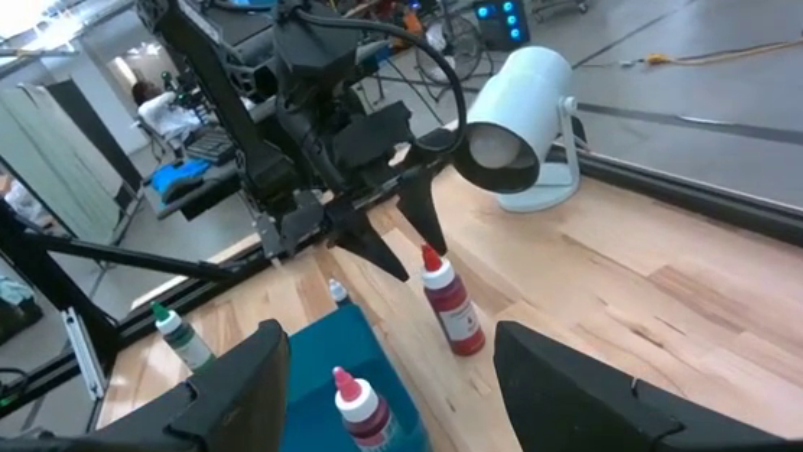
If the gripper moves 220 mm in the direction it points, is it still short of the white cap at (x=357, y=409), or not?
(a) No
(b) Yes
(a) No
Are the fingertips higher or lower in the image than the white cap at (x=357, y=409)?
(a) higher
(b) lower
(a) higher
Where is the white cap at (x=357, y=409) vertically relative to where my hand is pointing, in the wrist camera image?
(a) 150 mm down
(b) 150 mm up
(a) 150 mm down
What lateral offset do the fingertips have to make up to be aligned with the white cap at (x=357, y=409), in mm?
5 mm to the left
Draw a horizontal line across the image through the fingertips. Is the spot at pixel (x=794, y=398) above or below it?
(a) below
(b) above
(a) below
